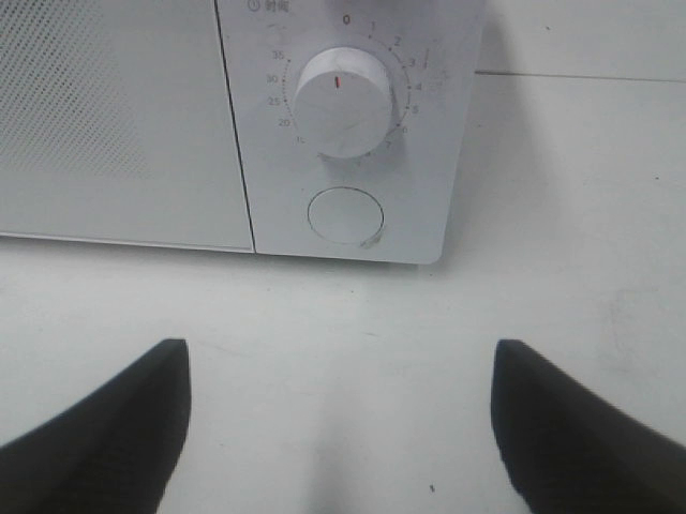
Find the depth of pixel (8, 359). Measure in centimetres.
24.4 centimetres

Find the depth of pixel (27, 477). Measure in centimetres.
6.6 centimetres

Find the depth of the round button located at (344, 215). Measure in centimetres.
24.9 centimetres

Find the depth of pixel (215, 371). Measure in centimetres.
24.1 centimetres

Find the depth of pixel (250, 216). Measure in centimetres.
26.0 centimetres

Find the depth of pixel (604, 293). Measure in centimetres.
27.6 centimetres

